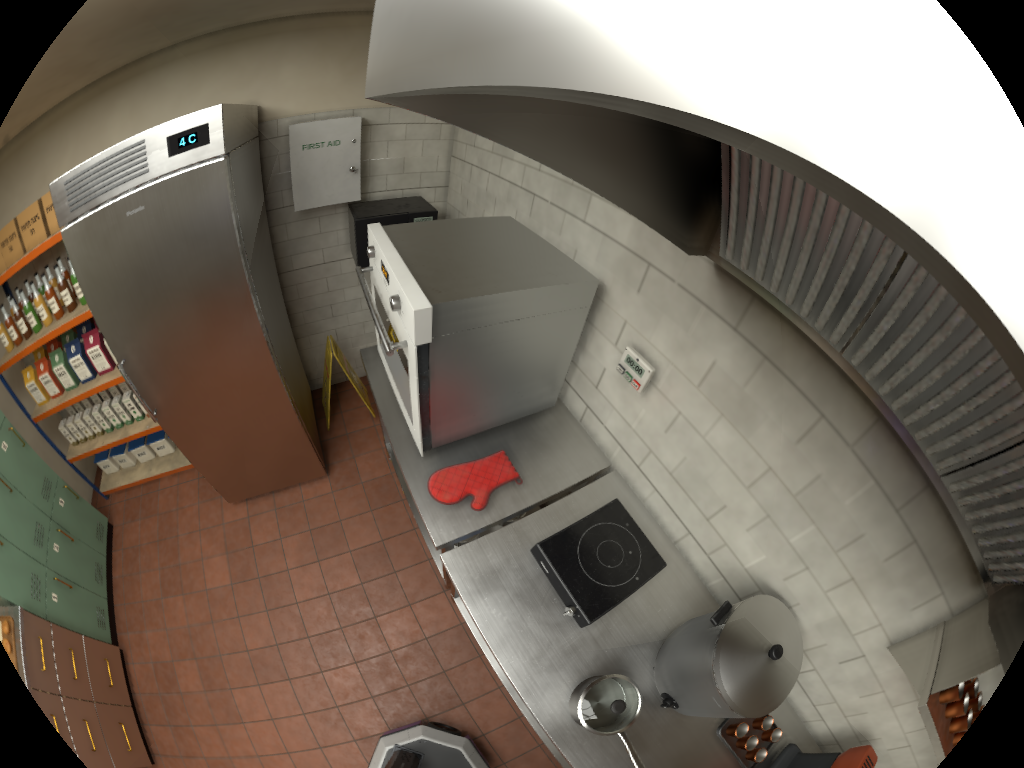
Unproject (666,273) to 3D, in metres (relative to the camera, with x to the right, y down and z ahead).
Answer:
(0.413, -0.296, 0.828)

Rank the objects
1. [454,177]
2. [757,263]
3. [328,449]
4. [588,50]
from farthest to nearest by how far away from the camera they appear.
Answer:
[328,449]
[454,177]
[757,263]
[588,50]

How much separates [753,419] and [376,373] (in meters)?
1.342

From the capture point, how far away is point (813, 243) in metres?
0.362

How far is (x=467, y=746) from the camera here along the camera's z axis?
0.867m

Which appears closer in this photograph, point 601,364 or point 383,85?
point 383,85

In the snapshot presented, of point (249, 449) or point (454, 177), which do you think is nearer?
point (249, 449)

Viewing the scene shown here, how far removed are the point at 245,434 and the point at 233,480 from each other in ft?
1.378

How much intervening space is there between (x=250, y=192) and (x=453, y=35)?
1.539 metres

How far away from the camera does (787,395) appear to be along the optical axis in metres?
0.608

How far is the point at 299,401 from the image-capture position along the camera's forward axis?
1.629m

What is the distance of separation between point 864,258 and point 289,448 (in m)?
2.181

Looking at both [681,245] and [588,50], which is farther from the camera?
[681,245]

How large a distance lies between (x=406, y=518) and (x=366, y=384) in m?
1.130

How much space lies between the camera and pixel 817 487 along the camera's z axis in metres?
0.558

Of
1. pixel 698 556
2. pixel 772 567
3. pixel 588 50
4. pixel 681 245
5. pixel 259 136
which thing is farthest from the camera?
pixel 259 136

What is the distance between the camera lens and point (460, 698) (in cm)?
116.6

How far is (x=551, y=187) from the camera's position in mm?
1107

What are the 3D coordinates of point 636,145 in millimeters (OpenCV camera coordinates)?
(175, -335, 383)

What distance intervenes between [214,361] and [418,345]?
996mm

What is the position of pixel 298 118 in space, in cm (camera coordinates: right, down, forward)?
(-105.7, -131.4, 111.4)

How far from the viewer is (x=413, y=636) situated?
136.2cm

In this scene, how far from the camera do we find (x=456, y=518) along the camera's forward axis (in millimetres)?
999
